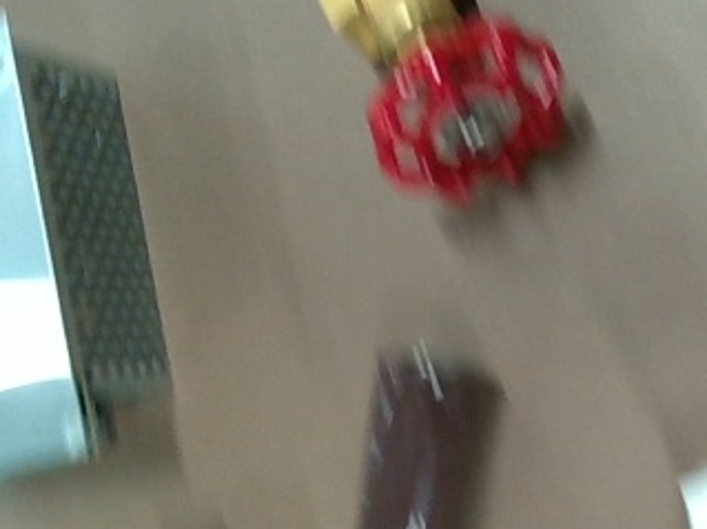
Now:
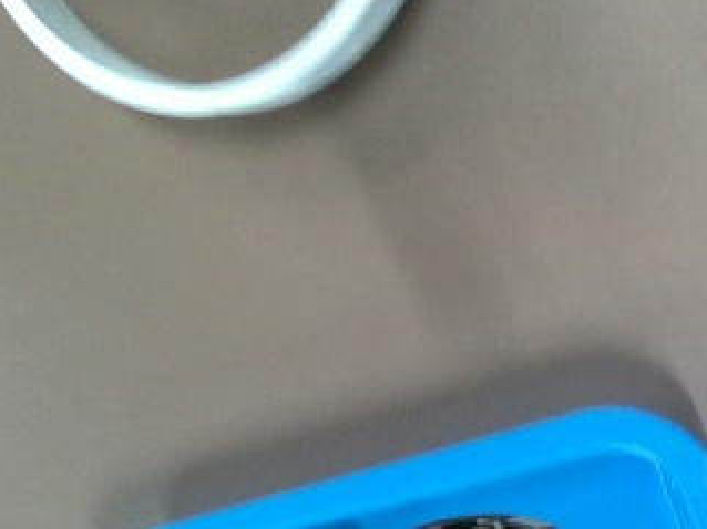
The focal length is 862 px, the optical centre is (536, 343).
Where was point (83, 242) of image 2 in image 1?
out of view
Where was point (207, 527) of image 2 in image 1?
out of view
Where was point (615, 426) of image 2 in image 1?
out of view
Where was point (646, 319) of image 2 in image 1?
out of view
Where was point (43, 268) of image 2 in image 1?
out of view
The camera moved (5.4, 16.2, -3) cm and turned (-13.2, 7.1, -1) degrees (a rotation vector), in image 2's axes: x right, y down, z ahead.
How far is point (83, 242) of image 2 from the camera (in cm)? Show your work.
Match in image 1: out of view, so can't triangulate
Depth ~ 32.7 cm
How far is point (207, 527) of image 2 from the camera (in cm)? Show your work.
Match in image 1: out of view, so can't triangulate
Depth ~ 30.7 cm
